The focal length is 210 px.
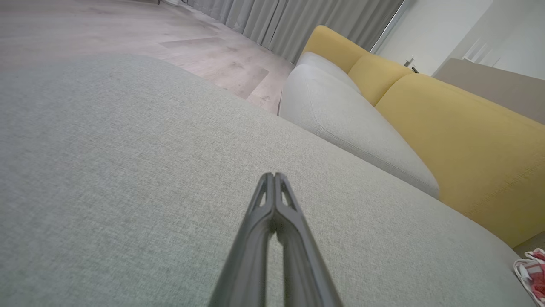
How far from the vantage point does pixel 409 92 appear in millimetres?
1255

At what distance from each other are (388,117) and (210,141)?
1.41 m

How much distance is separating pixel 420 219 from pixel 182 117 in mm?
375

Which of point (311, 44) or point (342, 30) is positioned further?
point (342, 30)

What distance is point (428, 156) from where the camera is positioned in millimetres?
893

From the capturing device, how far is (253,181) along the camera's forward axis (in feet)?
0.70

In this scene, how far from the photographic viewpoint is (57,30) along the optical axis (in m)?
0.95

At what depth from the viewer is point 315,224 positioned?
0.21 metres

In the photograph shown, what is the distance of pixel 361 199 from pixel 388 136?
0.61 metres

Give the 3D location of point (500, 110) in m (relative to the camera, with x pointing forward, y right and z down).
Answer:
(0.732, 0.854, -0.195)

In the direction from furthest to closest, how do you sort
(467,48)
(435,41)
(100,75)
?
(435,41) → (467,48) → (100,75)

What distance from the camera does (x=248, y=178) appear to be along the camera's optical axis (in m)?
0.22

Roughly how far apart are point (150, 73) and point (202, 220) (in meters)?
0.27

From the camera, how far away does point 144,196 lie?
0.507 feet

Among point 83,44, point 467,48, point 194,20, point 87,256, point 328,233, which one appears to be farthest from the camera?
point 194,20

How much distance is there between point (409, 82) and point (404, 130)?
425 millimetres

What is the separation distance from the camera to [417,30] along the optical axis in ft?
6.98

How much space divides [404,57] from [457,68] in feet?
2.94

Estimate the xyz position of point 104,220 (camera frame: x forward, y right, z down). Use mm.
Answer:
(132, -109, 38)

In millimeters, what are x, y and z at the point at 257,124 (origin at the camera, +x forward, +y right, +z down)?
(321, -23, -59)

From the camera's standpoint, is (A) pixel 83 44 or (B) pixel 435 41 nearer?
(A) pixel 83 44

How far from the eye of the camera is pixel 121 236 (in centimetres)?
13.0

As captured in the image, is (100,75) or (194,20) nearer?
(100,75)
